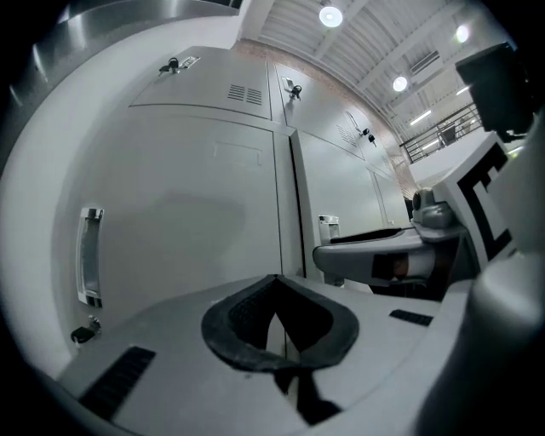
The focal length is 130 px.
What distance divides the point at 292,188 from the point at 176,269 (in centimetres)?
16.7

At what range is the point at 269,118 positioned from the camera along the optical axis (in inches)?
7.78

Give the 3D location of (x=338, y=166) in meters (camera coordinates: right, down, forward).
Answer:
(0.125, -0.097, 0.224)

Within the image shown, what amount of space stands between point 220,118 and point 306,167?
0.498 feet

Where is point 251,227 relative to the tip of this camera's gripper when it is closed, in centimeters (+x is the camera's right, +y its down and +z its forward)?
(-3.2, -4.1, 3.1)

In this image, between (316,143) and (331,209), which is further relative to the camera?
(316,143)

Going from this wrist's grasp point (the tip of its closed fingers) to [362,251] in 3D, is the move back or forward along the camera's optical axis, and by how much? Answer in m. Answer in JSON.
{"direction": "back", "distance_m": 0.024}

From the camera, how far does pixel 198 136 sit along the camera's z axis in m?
0.140

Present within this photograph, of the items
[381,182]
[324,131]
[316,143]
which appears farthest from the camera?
[381,182]

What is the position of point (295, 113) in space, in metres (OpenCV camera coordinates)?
(0.047, -0.223, 0.233)

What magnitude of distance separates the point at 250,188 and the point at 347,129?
390 mm

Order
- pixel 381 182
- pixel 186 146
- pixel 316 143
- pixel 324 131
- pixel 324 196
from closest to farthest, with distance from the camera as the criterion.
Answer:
pixel 186 146
pixel 324 196
pixel 316 143
pixel 324 131
pixel 381 182

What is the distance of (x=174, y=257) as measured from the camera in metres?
0.102

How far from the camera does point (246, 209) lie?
143 mm

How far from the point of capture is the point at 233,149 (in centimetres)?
15.5

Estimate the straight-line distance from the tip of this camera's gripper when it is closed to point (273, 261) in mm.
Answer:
32

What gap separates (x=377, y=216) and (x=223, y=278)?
335 millimetres

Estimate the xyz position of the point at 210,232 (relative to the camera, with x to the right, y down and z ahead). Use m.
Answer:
(-0.064, 0.016, 0.122)

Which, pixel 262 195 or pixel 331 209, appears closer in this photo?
pixel 262 195

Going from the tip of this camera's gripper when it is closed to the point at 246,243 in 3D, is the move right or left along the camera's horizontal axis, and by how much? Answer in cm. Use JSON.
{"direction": "left", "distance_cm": 3.7}

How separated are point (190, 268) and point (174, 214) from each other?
5.7 centimetres

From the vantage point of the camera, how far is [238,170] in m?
0.151

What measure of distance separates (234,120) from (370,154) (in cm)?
42.2

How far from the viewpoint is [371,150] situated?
1.201 ft

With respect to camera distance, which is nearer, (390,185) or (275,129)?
(275,129)

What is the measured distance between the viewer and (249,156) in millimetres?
162

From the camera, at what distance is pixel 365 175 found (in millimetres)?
279
